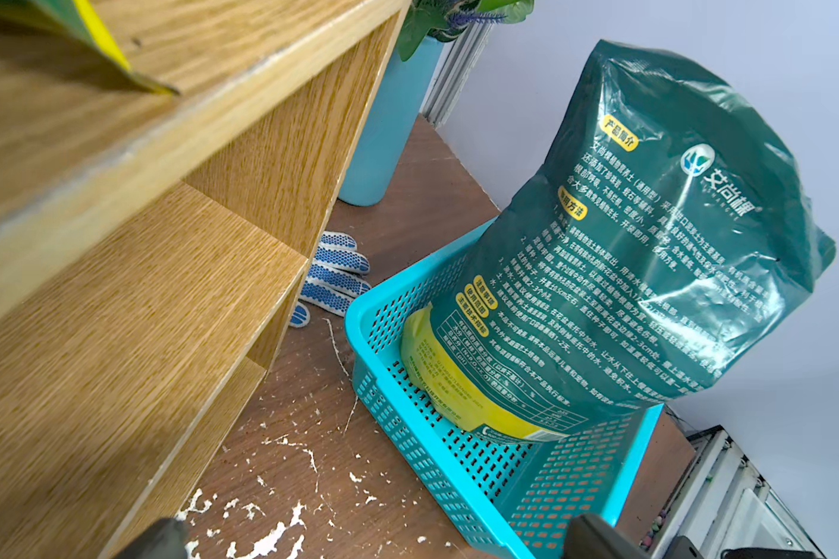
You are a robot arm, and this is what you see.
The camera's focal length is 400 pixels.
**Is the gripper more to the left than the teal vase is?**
Yes

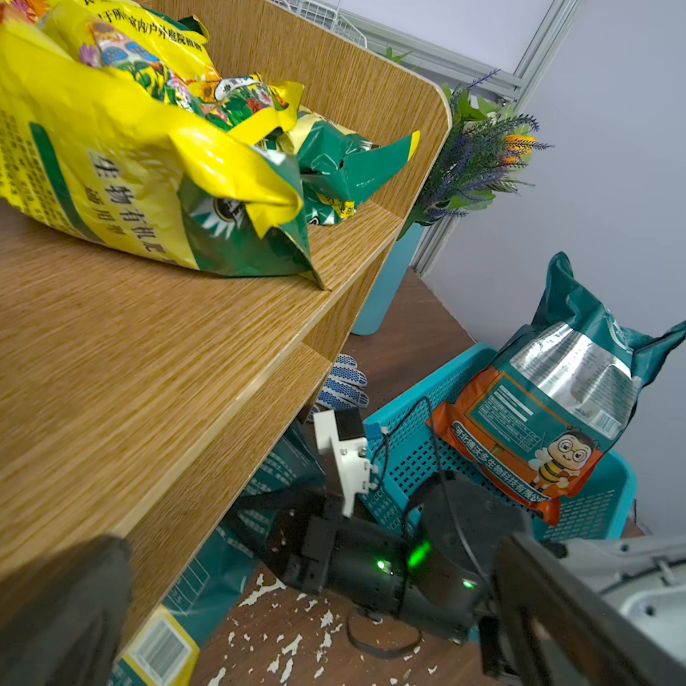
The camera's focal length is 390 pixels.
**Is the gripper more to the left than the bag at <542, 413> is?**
Yes

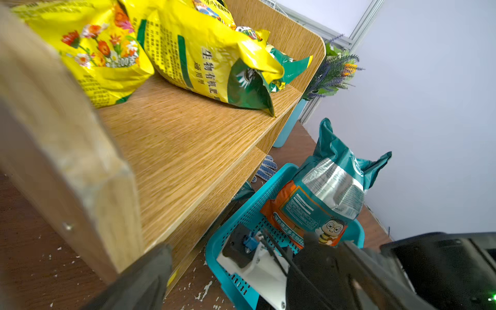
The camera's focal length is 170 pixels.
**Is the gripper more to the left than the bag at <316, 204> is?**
Yes

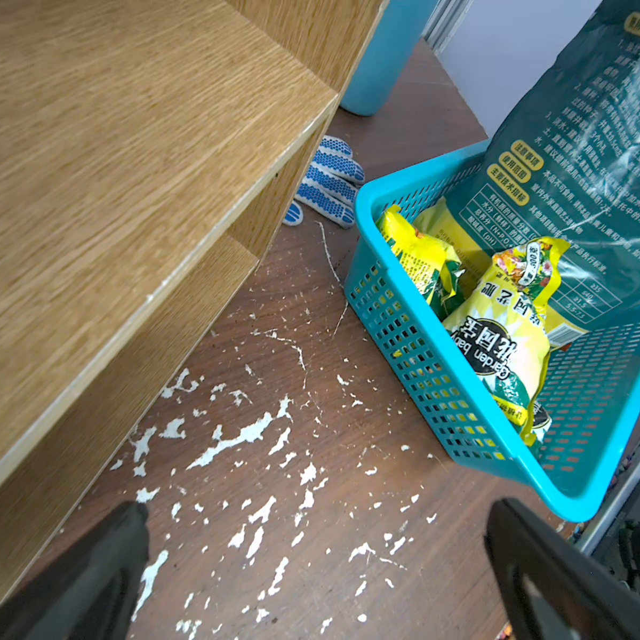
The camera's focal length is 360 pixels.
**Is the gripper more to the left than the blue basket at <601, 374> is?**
Yes

